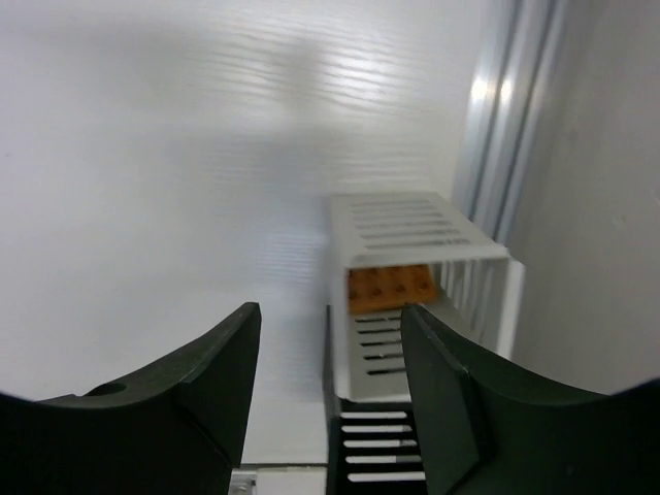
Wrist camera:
What's the spacing between the jaw tips and the white ribbed bin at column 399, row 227? Answer: roughly 8.0 centimetres
